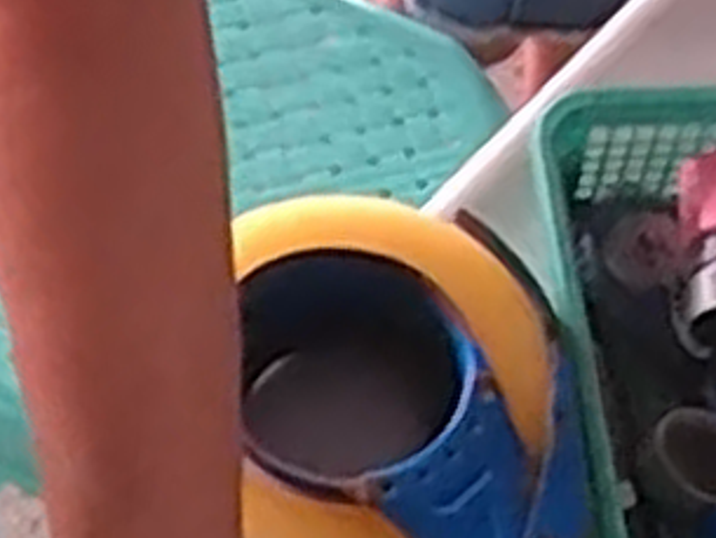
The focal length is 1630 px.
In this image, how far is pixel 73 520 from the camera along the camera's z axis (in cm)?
36.3

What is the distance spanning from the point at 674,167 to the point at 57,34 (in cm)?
24.8

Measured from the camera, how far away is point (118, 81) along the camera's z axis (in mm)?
375

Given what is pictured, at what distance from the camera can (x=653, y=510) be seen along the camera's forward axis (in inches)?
19.39

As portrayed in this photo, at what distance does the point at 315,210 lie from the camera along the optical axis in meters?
0.509

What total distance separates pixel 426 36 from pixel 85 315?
55.0 cm

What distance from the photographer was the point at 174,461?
36.8 cm

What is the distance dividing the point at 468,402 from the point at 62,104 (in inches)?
6.05

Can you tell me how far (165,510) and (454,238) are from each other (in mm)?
167

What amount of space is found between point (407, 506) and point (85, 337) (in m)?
0.114

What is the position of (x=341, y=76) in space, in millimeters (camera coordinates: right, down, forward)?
(-9, -101, 874)

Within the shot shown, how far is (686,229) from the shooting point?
0.524m

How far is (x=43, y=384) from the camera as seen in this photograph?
37.2cm

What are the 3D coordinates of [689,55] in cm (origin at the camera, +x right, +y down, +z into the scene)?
(12.4, -7.9, 61.6)

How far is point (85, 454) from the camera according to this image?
0.364 m

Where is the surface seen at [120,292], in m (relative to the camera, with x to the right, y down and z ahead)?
(-0.053, 0.005, 0.370)

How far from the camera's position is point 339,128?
86.8 cm
